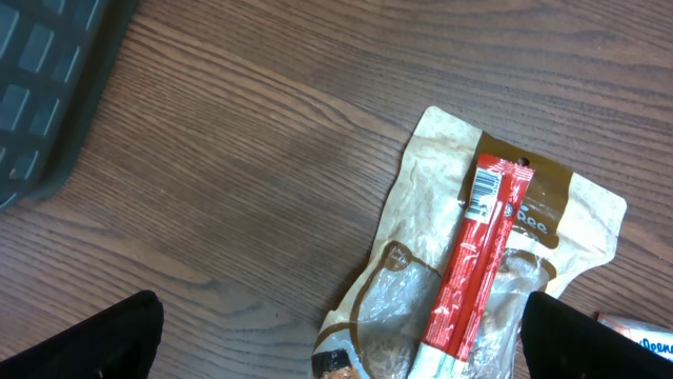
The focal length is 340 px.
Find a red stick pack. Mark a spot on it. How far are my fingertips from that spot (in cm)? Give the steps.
Where the fingertips would meet: pixel (334, 311), depth ≈ 9.5 cm
Red stick pack: pixel (503, 178), depth ≈ 21.4 cm
Forward = object depth - fingertip depth = 21.4 - 9.5 = 11.9 cm
Right of the fingertips ≈ 10.5 cm
Down from the fingertips ≈ -4.1 cm
Straight-line distance = sqrt(forward^2 + right^2 + down^2) = sqrt(11.9^2 + 10.5^2 + (-4.1)^2) = 16.4 cm
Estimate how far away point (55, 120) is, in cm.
23.2
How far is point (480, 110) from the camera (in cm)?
25.2
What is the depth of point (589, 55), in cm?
24.8
